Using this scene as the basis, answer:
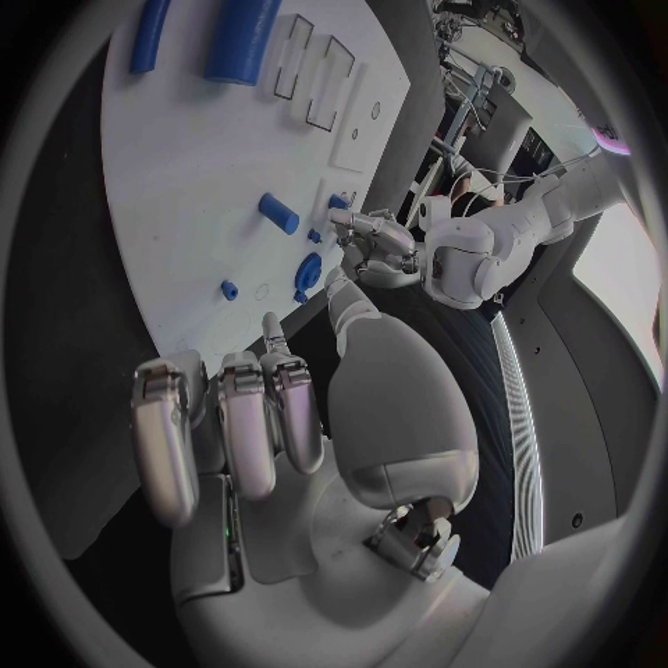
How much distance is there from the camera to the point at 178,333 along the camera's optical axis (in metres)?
0.138

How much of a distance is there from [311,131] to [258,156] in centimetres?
6.8

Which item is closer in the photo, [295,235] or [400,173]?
[295,235]

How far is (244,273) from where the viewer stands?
0.180 metres

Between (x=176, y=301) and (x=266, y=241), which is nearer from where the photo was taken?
(x=176, y=301)

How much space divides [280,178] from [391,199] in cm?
46.3

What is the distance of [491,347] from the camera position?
1.751 meters

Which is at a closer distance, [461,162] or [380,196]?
[380,196]

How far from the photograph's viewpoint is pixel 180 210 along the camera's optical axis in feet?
0.297

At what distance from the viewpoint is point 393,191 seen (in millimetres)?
463

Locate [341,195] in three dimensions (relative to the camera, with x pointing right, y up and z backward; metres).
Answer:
(0.019, 0.170, -0.256)

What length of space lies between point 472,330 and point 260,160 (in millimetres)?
2290

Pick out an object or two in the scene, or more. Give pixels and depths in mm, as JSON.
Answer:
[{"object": "tiny blue peg", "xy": [228, 288], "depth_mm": 156}]

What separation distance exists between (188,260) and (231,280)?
5.5cm

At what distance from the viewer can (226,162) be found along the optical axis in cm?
10.1

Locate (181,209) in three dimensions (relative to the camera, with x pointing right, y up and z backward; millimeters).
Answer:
(-98, 67, -91)

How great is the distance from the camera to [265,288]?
9.77 inches

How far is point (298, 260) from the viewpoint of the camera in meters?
0.280
